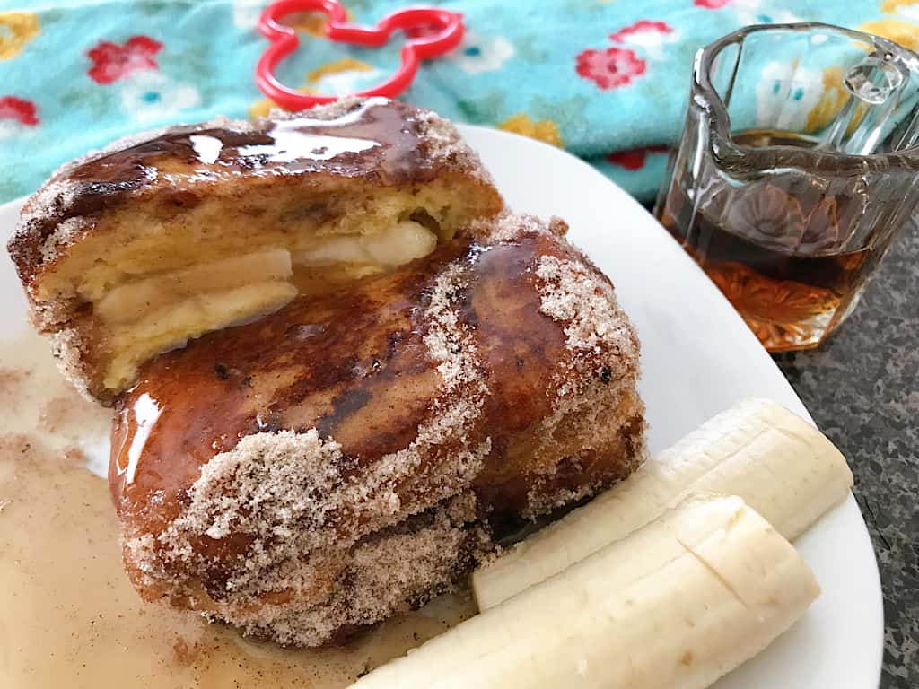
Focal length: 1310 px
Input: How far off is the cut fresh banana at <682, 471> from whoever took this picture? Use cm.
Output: It's roughly 30.1 centimeters from the lens.
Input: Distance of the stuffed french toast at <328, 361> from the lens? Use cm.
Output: The camera is 28.3 centimeters from the stuffed french toast at <328, 361>.
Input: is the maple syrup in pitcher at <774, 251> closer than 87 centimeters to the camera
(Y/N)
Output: Y.
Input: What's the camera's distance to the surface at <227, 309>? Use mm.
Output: It's 298 millimeters away.
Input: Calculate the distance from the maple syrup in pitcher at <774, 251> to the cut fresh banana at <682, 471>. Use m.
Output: ~0.086 meters
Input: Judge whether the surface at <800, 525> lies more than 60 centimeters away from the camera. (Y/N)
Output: N.
